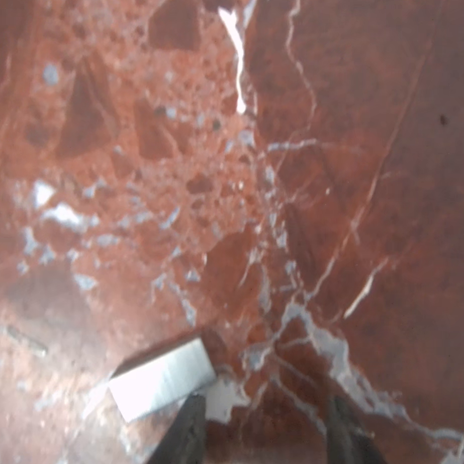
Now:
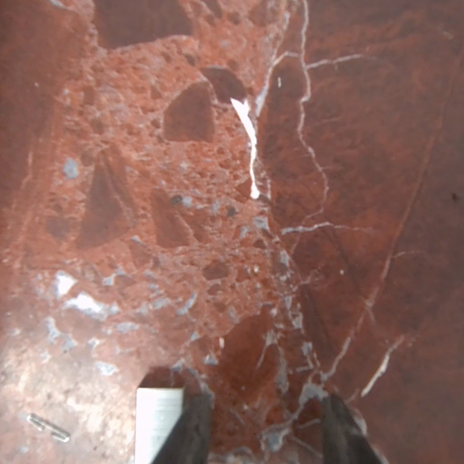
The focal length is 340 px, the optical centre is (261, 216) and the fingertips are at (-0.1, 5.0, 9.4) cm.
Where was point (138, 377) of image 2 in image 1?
[118, 292]
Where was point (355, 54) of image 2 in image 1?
out of view
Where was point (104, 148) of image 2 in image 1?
[86, 54]
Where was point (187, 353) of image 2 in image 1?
[169, 269]
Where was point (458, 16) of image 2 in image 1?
out of view
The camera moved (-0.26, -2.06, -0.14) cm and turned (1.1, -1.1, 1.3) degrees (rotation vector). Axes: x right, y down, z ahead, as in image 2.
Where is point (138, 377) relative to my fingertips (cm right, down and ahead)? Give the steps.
In image 1: (118, 292)
Lens distortion: small
With the camera's turn undone = (118, 292) rotated by (-1.1, 1.1, -1.3) degrees = (127, 301)
Shift in y = 301 - 377 = -76 px
Pixels from centre = 301 - 216 = 85 px
Depth = (focal length * move down - pixels from centre * move ahead) / shift = (340 * (-2.06) - 85 * (-0.14)) / (-76) = (-700.4 - (-11.9)) / (-76) = -688.5 / (-76) = 9.1 cm
Right of the camera ~ -3.3 cm
Down from the camera ~ 4.0 cm
Offset = (right, down, depth) - fingertips = (-3.3, 4.0, 9.1) - (-0.1, 5.0, 9.4) = (-3.2, -1.0, -0.3) cm
Would closing now pinch that exact spot? maybe
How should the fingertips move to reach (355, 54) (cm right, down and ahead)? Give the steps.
In image 1: out of view, so can't triangulate
Estimated depth ~ 9.9 cm
Right of the camera ~ 2.7 cm
Down from the camera ~ -4.4 cm
Offset = (right, down, depth) - fingertips = (2.7, -4.4, 9.9) - (-0.1, 5.0, 9.4) = (2.8, -9.4, 0.5) cm
Would closing now pinch that exact spot? no
